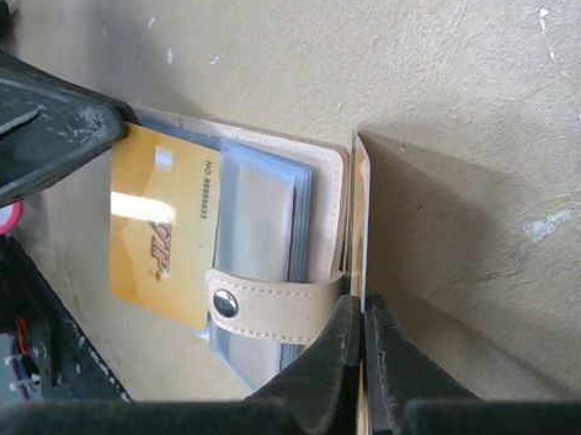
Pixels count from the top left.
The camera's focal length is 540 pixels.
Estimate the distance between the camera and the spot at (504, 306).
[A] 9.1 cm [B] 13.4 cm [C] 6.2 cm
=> B
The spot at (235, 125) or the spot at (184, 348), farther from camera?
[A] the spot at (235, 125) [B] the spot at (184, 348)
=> B
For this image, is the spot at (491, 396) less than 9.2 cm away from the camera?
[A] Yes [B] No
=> B
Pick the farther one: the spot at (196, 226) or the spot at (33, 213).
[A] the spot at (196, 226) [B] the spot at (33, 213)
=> B
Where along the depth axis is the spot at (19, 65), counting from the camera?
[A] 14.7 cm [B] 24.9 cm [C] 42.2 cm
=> B
